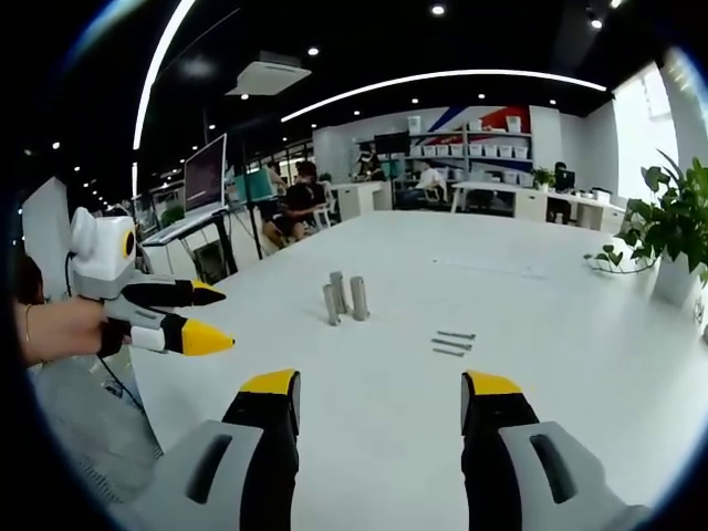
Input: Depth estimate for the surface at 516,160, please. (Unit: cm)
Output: approx. 377.1 centimetres
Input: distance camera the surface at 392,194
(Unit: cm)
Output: approx. 397.6 centimetres
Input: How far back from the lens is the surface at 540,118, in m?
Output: approx. 3.116 metres
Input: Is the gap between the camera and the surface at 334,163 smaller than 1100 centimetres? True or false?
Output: true
